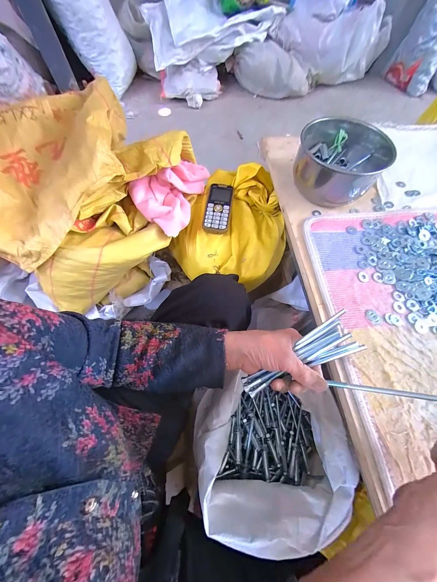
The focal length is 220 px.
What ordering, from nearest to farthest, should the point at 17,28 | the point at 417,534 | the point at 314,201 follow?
the point at 417,534, the point at 314,201, the point at 17,28

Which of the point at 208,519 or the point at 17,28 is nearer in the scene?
the point at 208,519

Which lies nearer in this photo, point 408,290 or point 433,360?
point 433,360

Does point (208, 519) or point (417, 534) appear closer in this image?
point (417, 534)

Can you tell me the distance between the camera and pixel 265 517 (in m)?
0.324

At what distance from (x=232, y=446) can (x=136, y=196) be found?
1.762ft

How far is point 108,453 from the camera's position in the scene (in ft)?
0.814

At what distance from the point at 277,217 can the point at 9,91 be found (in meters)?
1.641

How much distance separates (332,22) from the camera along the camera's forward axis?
1673 millimetres

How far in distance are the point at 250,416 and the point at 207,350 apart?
25.7cm

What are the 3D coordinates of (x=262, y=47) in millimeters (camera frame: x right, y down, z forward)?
(337, -1857, 1659)

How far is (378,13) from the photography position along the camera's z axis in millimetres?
1653

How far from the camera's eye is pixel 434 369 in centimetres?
31.3

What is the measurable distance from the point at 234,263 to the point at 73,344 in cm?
32.5

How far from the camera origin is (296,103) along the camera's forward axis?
1685mm

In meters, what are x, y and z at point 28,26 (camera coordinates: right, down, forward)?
(-0.883, -1.230, 1.011)

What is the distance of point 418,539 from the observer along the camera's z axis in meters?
0.176

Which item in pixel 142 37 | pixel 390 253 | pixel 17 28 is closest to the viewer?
pixel 390 253

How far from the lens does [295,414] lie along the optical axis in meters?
0.498

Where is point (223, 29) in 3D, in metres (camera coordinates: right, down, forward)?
(0.037, -1.833, 1.523)

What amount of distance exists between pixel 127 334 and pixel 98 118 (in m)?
0.366

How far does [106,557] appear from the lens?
18.3 centimetres

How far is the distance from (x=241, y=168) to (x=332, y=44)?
2.164 meters
